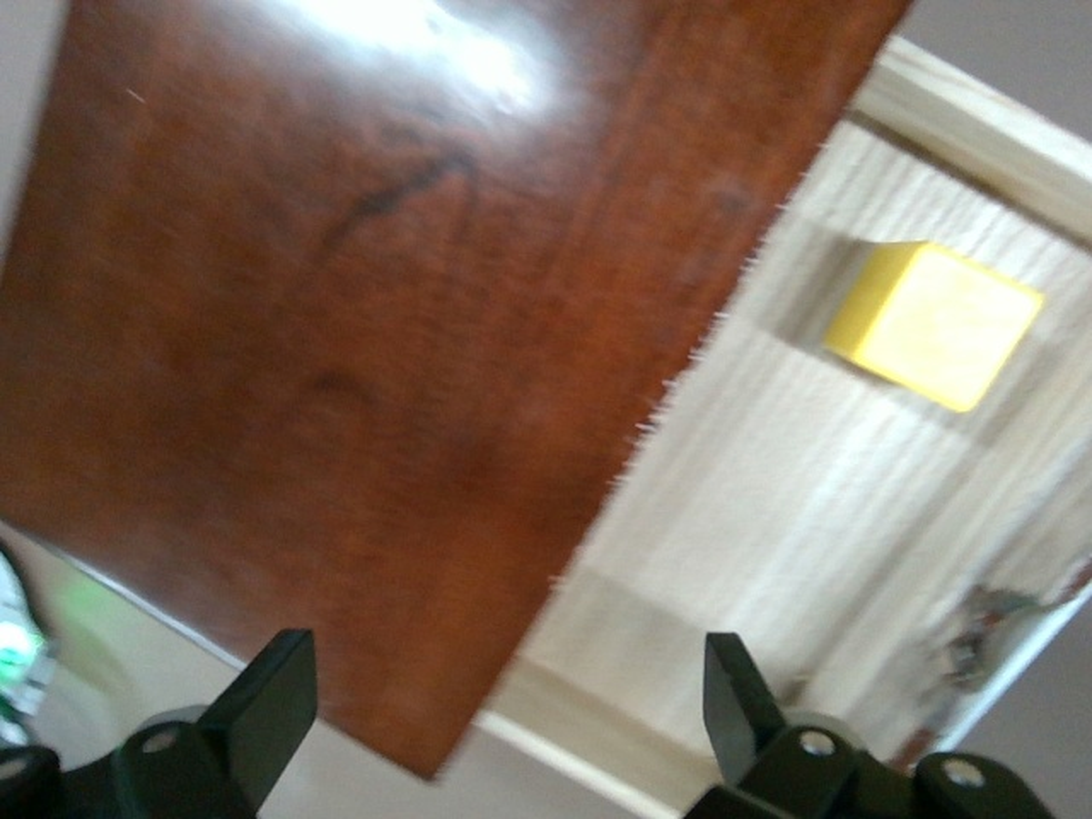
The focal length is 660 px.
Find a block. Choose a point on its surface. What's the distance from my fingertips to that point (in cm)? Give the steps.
Where the fingertips would meet: pixel (509, 667), depth ≈ 16.4 cm
Block: pixel (930, 319), depth ≈ 24.0 cm
Forward = object depth - fingertip depth = 24.0 - 16.4 = 7.6 cm
Right of the fingertips ≈ 14.9 cm
Down from the fingertips ≈ -9.8 cm
Distance = √(forward² + right² + down²) = √(7.6² + 14.9² + (-9.8)²) = 19.4 cm
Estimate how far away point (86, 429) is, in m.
0.268
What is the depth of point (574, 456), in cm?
23.2
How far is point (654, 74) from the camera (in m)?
0.202
